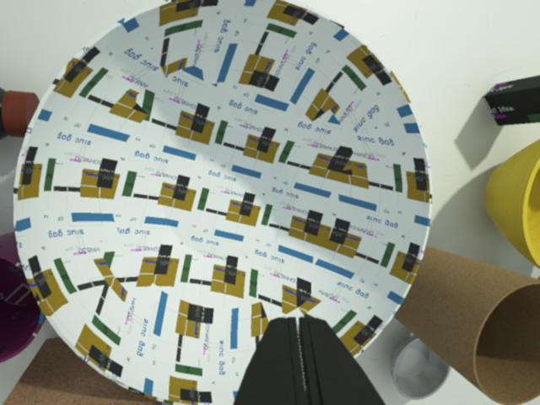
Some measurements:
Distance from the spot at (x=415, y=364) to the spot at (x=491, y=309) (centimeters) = 18.8
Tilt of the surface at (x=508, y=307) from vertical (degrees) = 3
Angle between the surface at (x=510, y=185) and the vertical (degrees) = 23
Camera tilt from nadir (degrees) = 17
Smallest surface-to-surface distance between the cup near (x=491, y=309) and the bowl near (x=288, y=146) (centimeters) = 3.8
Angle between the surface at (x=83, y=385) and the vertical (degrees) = 0
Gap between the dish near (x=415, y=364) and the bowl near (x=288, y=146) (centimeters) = 12.3
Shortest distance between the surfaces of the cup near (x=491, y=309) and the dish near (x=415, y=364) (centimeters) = 1.5
